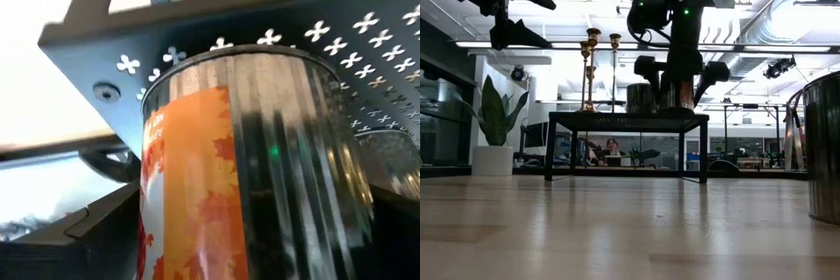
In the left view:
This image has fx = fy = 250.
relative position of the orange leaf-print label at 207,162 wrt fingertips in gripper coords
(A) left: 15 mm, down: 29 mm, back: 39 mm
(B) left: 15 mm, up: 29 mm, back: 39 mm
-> (B)
